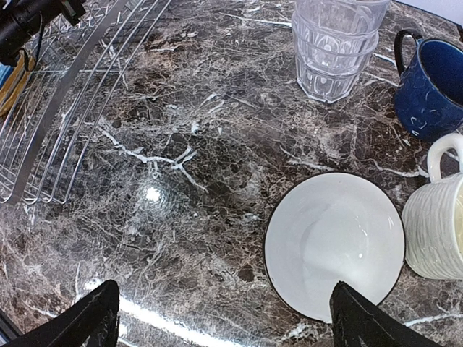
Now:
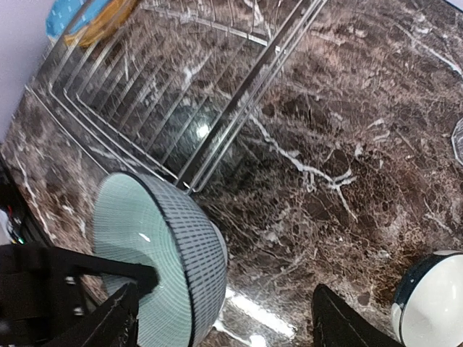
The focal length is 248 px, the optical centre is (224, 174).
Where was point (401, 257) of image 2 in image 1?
hidden
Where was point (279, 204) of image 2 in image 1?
[132, 197]
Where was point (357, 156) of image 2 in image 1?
[193, 132]
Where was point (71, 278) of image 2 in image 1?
moved
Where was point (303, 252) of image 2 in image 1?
[162, 238]
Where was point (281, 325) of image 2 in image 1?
[168, 323]
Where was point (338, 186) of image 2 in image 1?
[180, 164]
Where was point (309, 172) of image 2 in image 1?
[152, 161]
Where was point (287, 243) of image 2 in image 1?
[146, 232]
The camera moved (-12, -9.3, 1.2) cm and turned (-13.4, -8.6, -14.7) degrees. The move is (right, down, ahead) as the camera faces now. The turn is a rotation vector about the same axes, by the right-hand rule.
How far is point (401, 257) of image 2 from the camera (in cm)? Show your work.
Same point in image 1: hidden, so can't triangulate
Estimated depth ≈ 21.9 cm
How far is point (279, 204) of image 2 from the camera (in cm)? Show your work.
Same point in image 1: (132, 197)
Lens distortion: too large to triangulate
Estimated depth ≈ 26.8 cm
